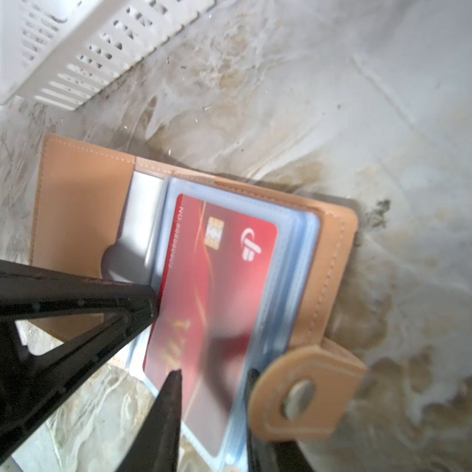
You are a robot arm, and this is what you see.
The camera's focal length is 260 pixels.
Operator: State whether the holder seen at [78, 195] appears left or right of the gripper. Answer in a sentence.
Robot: The lateral correction needed for the holder seen at [78, 195] is to the left.
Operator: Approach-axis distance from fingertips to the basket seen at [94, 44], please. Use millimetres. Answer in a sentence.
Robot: Along the tool axis, the basket seen at [94, 44] sits beyond the tool tip by 86 millimetres.
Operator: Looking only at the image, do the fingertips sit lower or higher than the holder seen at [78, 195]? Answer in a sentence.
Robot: The fingertips are lower in the image.
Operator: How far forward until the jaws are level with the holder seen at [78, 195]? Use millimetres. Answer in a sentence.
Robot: The holder seen at [78, 195] lies ahead of the gripper tips, along the gripper axis, by 74 millimetres.
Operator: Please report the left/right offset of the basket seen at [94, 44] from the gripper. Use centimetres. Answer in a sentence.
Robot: The lateral offset of the basket seen at [94, 44] from the gripper fingertips is 5.8 centimetres to the left.
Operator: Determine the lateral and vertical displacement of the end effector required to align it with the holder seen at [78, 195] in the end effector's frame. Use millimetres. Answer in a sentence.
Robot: In the gripper's own frame, pointing the fingers straight at the holder seen at [78, 195] calls for a shift of 75 millimetres to the left and 42 millimetres up.
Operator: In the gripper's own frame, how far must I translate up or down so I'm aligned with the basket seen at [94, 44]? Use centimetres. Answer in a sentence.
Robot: The TCP, moving up or down in gripper coordinates to center on the basket seen at [94, 44], needs to go 10.7 centimetres up.
